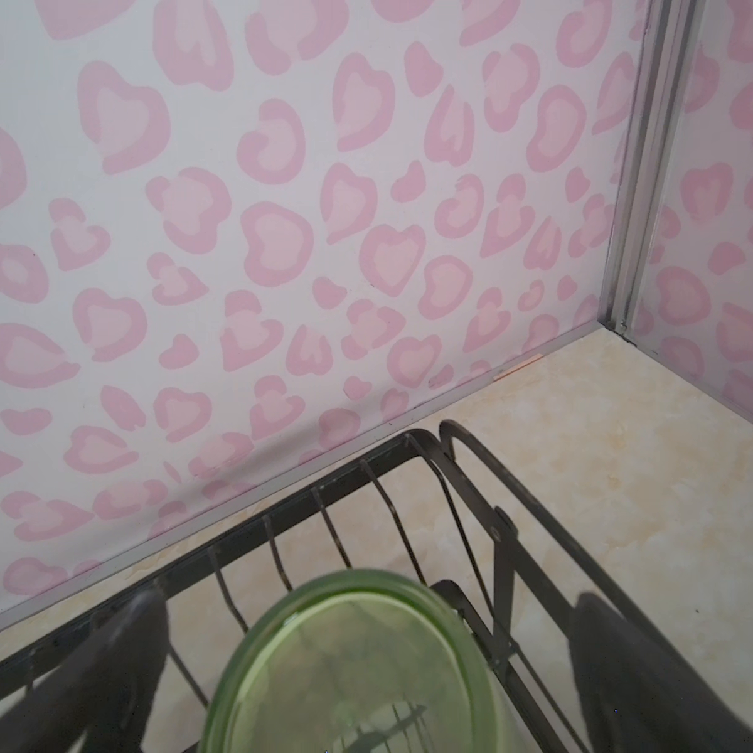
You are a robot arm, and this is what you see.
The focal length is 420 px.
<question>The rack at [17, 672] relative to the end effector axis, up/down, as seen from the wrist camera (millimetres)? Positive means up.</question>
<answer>-76</answer>
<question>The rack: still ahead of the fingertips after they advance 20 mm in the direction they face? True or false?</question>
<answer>True</answer>
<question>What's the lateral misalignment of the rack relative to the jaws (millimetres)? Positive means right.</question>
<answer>-129</answer>
